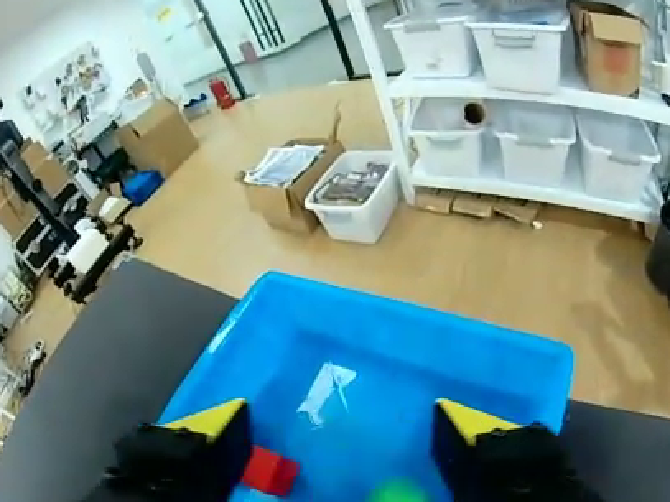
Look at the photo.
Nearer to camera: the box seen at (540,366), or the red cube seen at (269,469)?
It looks like the box is nearer.
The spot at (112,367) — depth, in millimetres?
I'd estimate 352 mm.
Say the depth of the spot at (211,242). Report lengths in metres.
It's about 1.804 m away.
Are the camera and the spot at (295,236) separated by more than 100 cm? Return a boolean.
True
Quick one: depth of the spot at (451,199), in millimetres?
It's about 1381 mm away.
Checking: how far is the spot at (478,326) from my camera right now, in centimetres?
Estimated at 17.5 cm.
